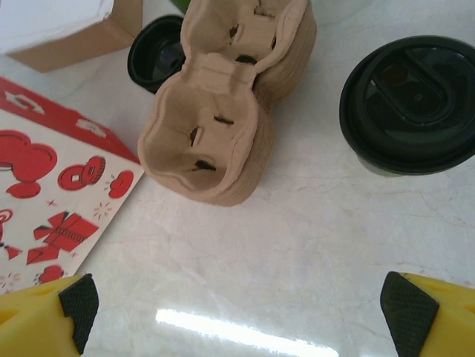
With respect to the camera, is the black lid at (x=408, y=102) moved farther or closer when it's brought to the brown pulp cup carrier at (x=206, y=140)?
(1) closer
(2) farther
(2) farther
Which horizontal direction in the frame leads the black lid at (x=408, y=102) to the brown pulp cup carrier at (x=206, y=140)?
(1) left
(2) right
(1) left
